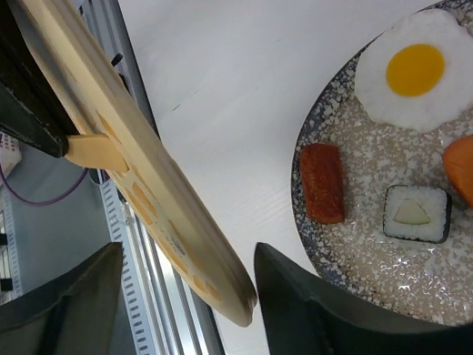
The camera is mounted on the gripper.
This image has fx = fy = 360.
- Still short of the fried egg at (417, 71) after the jaws advance 0.3 m straight ahead?
- nope
- What distance along the pointing axis separates the jaws from the sushi roll at (417, 211)?
- 0.080 m
- Identify whether the sushi roll at (417, 211) is left or right of the gripper in the image.
- right
